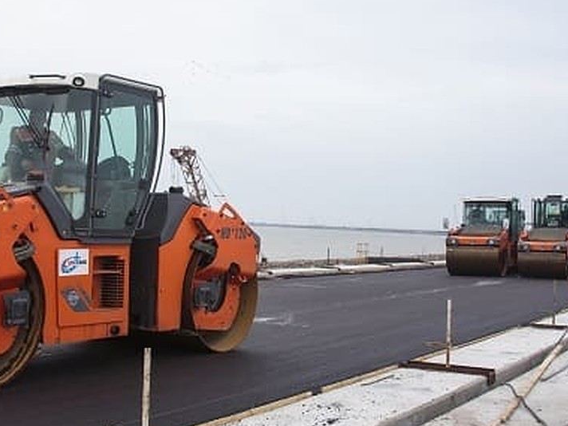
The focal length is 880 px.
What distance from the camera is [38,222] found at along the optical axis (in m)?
7.34

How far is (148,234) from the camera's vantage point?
8.77m

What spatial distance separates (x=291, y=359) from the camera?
9531mm

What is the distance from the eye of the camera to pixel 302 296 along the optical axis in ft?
58.4

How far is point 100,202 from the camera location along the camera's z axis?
8.10 m

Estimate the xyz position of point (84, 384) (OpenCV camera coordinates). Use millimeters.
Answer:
(-1747, 1510, 7650)

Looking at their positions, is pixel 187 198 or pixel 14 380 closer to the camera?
pixel 14 380

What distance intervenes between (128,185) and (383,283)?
15277 mm

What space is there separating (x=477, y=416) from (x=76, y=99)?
174 inches

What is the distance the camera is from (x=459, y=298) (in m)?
18.9

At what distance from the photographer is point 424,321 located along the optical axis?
13.7m

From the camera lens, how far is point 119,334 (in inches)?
325

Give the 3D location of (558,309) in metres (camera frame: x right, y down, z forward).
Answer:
(5.04, 1.78, 16.53)

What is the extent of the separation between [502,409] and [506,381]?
4.90 feet

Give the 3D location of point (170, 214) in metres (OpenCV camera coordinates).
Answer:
(-1.16, 0.01, 8.95)

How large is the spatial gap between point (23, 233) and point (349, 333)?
5759 millimetres

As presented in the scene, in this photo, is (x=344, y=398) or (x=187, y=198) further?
(x=187, y=198)

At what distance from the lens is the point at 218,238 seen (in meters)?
9.49

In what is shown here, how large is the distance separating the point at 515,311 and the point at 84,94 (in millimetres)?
10545

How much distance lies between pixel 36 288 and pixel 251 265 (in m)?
3.19

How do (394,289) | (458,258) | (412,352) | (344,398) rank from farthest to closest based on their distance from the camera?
(458,258) → (394,289) → (412,352) → (344,398)

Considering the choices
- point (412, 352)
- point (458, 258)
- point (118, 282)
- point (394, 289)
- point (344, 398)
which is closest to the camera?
point (344, 398)

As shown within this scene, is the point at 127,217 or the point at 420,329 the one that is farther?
the point at 420,329
